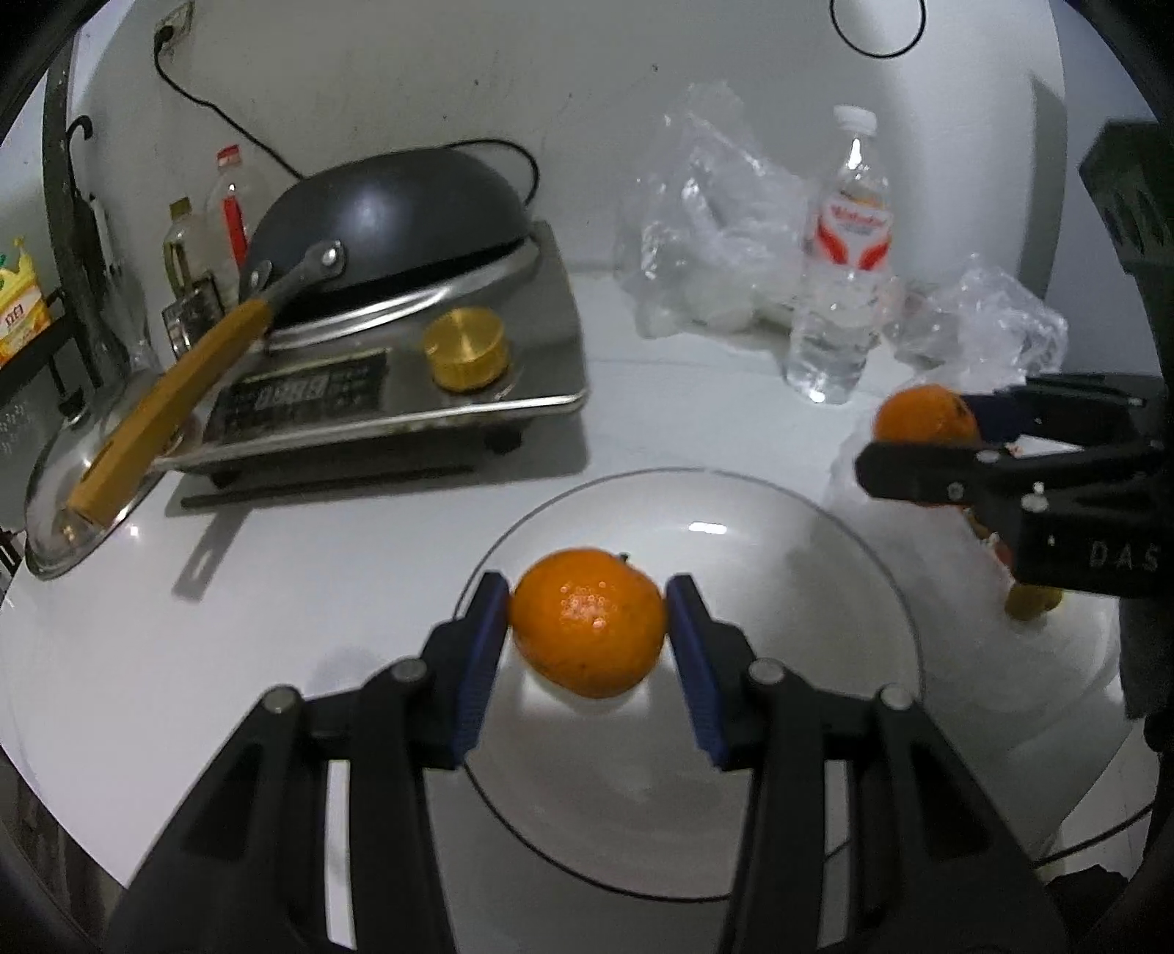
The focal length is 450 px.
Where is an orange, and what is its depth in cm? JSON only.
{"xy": [588, 621], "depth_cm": 10.2}
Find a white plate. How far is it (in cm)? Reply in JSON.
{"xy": [609, 789], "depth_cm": 12.3}
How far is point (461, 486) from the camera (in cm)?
25.2
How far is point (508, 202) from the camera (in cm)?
35.4
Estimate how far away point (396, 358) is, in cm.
21.9
